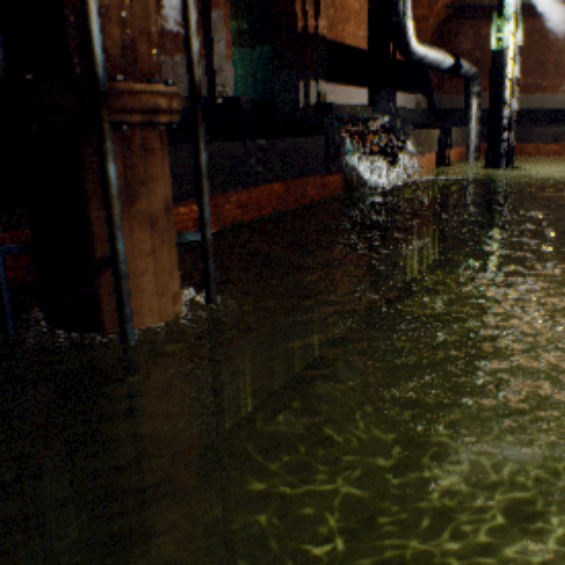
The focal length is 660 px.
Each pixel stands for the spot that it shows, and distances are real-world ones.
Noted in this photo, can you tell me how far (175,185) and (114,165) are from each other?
160 inches

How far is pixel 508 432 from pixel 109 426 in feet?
28.1

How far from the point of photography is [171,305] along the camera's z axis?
17.4 feet

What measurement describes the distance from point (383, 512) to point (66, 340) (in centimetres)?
595

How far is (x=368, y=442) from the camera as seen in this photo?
36.4ft

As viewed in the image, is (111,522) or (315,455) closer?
(111,522)

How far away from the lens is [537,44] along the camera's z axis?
1100 inches

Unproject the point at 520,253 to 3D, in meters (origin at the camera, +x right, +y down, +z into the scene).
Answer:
(10.02, -1.12, 26.25)

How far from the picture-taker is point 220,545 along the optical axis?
8.22m

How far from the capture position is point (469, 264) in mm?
23326

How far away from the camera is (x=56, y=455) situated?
7402 millimetres

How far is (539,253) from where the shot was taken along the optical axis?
26043 millimetres

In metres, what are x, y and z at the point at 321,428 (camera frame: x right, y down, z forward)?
(0.74, 2.55, 11.18)

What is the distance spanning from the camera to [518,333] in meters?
16.6

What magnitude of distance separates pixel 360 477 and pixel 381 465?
52 cm

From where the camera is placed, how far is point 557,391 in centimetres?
1350

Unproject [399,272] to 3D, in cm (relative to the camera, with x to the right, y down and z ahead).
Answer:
(338, -22, 1810)

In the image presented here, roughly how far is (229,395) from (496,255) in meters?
13.5

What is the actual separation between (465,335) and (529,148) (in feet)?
45.3
